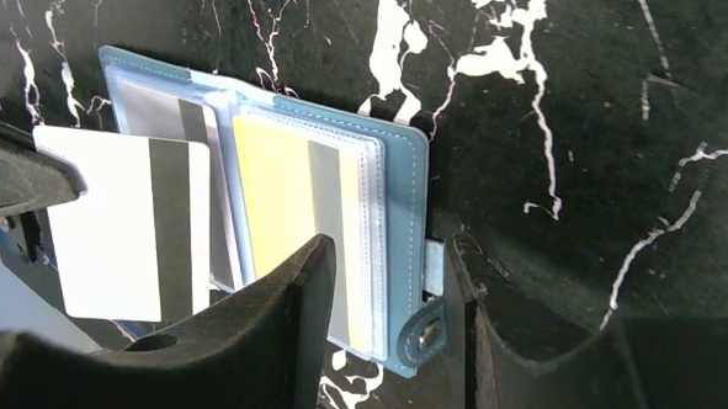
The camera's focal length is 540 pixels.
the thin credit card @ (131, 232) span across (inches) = 2.1
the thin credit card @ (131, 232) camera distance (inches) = 7.4
